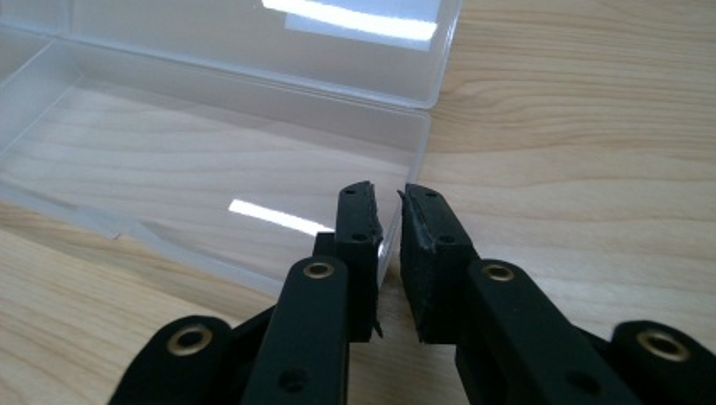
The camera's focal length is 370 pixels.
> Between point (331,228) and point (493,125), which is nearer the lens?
point (331,228)
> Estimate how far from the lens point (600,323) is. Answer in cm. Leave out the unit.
10.6
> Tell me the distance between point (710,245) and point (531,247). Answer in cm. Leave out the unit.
5.5
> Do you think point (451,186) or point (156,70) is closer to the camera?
point (451,186)
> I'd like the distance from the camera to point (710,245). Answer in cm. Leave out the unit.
11.5
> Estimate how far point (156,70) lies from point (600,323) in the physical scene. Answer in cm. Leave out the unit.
19.5
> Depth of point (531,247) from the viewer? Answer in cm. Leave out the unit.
11.9
